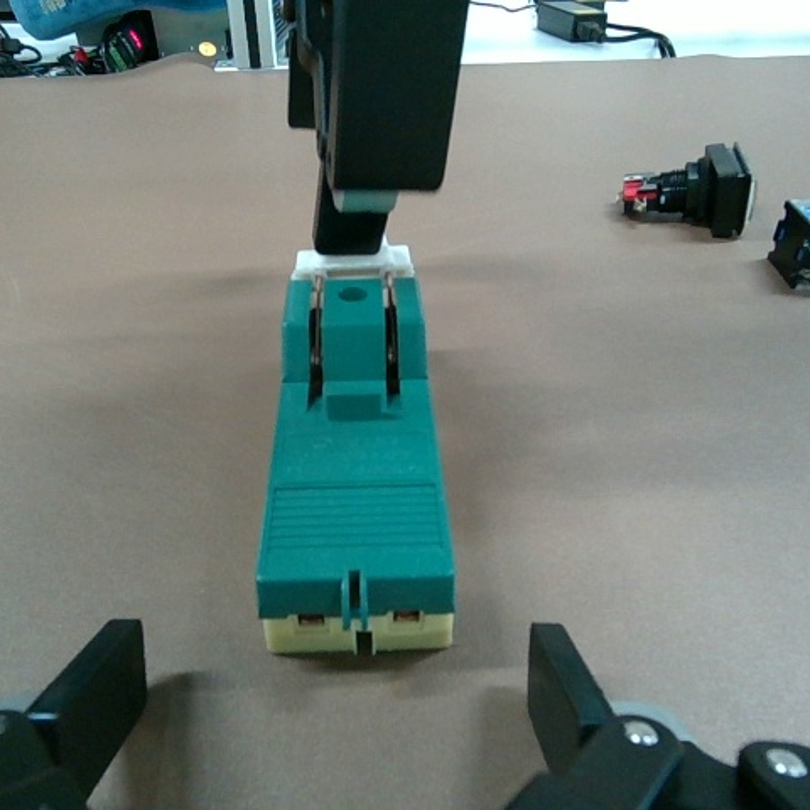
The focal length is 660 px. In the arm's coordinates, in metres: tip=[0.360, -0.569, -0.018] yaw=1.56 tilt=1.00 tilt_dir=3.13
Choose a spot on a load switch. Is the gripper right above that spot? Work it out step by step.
Load switch: pixel (353, 490)
Where the gripper would land: (337, 659)
Error right in the picture ≈ 0.005 m
Error up in the picture ≈ 0.019 m
Picture right, in the arm's axes = (cos(yaw), sin(yaw)) = (cos(1.56), sin(1.56)) = (0.011, 1.000)
Picture up, in the arm's axes = (-sin(yaw), cos(yaw)) = (-1.000, 0.011)
Move = error right * picture right + error up * picture up = 0.005 * (0.011, 1.000) + 0.019 * (-1.000, 0.011) = (-0.019, 0.005) m
Goal = tip + move = (0.360, -0.569) + (-0.019, 0.005) = (0.341, -0.564) m
Length of the move = sqrt((-0.019)^2 + 0.005^2) = 0.01965 m
Lined up (within 0.02 m)? 0.01965 < 0.02, so yes
